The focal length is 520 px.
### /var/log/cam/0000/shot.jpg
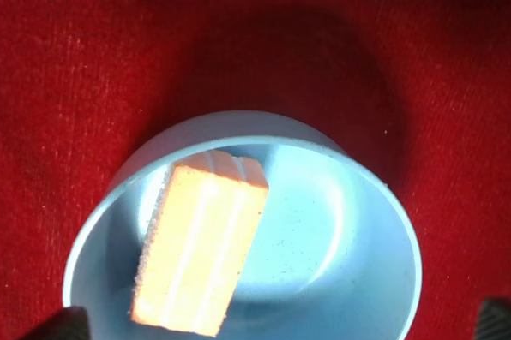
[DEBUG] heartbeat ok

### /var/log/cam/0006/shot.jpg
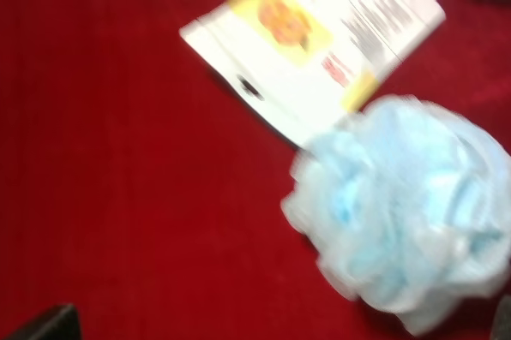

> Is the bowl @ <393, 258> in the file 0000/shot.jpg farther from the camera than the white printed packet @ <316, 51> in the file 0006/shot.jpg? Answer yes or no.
No
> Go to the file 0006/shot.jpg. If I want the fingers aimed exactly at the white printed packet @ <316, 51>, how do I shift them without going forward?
Right by 3.7 cm and up by 2.7 cm
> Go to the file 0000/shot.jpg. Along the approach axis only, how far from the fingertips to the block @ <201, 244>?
6.1 cm
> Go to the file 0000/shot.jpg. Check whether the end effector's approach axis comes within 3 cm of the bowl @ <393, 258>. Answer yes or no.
No
